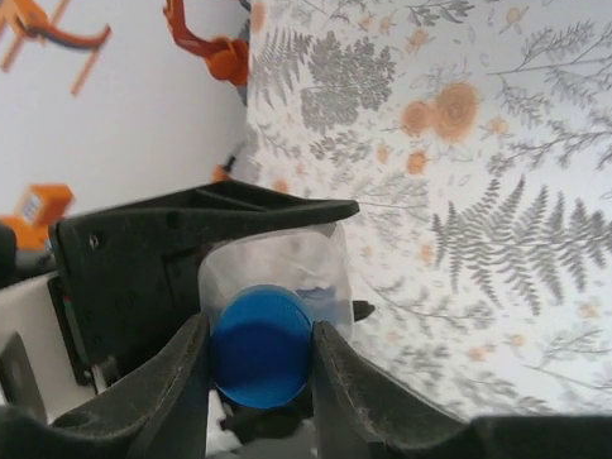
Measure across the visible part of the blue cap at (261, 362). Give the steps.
Actual size ≈ 3.5 cm
Edges: (261, 286), (261, 407)
Size in the image = 407 − 286 = 121 px
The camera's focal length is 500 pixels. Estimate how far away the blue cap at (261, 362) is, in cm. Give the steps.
Distance from the camera = focal length × actual size ÷ size in the image = 500 × 3.5 ÷ 121 = 14.5 cm
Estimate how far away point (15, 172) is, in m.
0.638
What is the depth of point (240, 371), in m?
0.139
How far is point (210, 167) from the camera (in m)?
0.778
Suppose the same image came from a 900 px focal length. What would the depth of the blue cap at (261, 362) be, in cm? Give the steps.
Distance from the camera = focal length × actual size ÷ size in the image = 900 × 3.5 ÷ 121 = 26.0 cm
